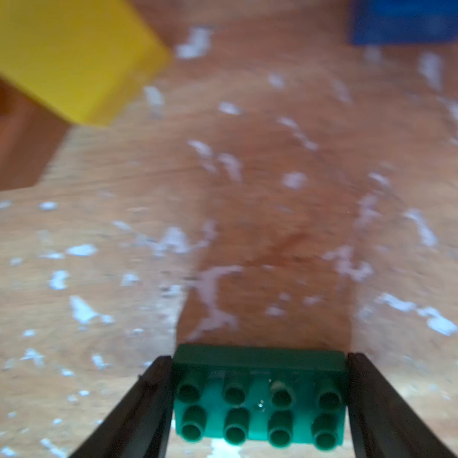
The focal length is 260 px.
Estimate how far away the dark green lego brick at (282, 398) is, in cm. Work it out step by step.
Real span ≈ 6.0 cm
Edges: (174, 393), (347, 402)
Apparent span = √((347 - 174)² + (402 - 393)²) = 173 px
Distance from the camera = focal length × real span / apparent span = 260 × 6.0 / 173 = 9.0 cm
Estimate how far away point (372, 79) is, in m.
0.080
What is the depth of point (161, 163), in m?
0.088
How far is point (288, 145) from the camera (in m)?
0.085
